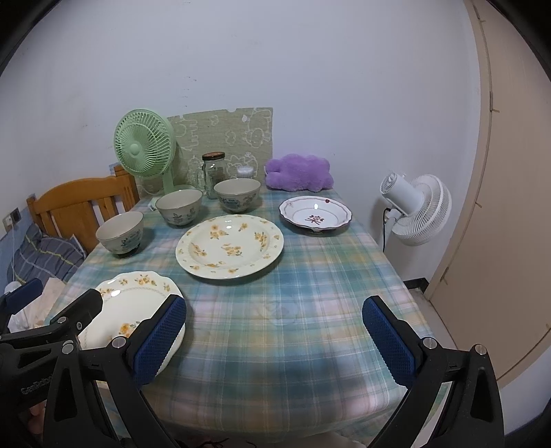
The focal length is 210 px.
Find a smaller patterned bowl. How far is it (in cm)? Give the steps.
Pixel: (238, 195)
Edge pixels: (217, 195), (257, 195)
Size in pixels = 257 − 217 = 40 px
True size ≈ 10.0 cm
Depth = focal length × true size / size in pixels = 210 × 10.0 / 40 = 52.5 cm
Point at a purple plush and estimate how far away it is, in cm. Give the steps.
Pixel: (293, 171)
Edge pixels: (266, 172), (329, 173)
Size in pixels = √((329 − 266)² + (173 − 172)²) = 63 px
True size ≈ 21.3 cm
Depth = focal length × true size / size in pixels = 210 × 21.3 / 63 = 71.0 cm
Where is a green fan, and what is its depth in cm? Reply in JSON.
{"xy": [144, 142], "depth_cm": 44.5}
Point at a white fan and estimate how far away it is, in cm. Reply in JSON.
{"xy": [422, 201], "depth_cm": 61.0}
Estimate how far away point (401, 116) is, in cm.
63.0
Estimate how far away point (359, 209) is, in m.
0.855
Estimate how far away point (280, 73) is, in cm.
55.2
